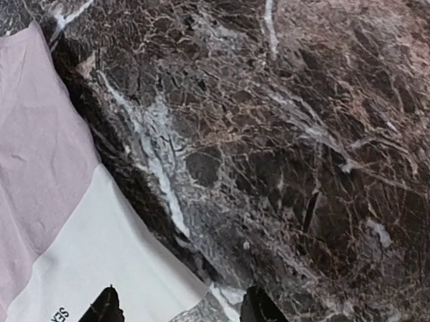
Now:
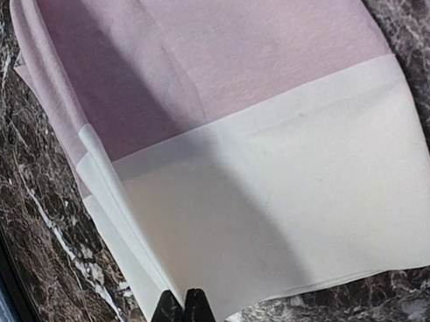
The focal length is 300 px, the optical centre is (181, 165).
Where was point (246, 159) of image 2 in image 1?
out of view
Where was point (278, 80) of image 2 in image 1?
[29, 281]
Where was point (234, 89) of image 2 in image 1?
[15, 285]
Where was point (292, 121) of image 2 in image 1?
[40, 303]
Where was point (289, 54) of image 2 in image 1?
[29, 266]
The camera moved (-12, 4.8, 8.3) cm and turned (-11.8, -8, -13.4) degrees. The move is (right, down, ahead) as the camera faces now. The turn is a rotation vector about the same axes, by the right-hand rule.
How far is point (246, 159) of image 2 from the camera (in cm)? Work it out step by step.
Same point in image 1: out of view, so can't triangulate
Depth ≈ 11.5 cm
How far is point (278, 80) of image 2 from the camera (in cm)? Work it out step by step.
Same point in image 1: (29, 281)
Lens distortion: too large to triangulate
Depth ≈ 10.6 cm
